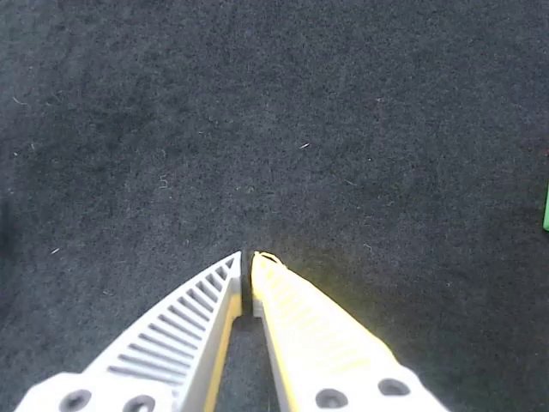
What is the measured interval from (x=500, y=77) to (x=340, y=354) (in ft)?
0.520

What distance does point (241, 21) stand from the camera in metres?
0.195

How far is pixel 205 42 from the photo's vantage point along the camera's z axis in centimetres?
19.1

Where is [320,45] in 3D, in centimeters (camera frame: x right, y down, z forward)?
(2.6, -7.5, 18.8)

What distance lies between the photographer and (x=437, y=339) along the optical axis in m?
0.146

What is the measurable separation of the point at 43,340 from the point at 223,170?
9.7 centimetres

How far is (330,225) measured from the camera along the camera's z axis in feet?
0.527

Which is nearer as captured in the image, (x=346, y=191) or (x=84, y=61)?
(x=346, y=191)

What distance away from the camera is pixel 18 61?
0.192 metres

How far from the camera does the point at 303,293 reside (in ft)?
0.361

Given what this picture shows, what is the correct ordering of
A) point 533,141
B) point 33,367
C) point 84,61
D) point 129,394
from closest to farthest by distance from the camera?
point 129,394 < point 33,367 < point 533,141 < point 84,61

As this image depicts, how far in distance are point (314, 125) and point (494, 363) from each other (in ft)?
0.382

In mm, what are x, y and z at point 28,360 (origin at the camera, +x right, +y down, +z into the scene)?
(-90, 61, 148)

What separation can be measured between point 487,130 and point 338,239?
8.3 centimetres

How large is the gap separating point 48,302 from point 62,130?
0.076m

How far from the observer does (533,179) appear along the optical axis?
16.4cm

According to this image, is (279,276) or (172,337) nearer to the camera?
(172,337)

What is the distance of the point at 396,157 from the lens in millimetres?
169

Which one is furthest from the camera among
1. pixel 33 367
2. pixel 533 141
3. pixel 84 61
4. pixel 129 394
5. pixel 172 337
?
pixel 84 61

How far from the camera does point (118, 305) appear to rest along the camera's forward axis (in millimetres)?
153

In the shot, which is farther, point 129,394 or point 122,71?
point 122,71

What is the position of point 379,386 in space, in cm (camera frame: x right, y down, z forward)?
(2.1, 3.5, 7.4)

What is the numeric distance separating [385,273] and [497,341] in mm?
46
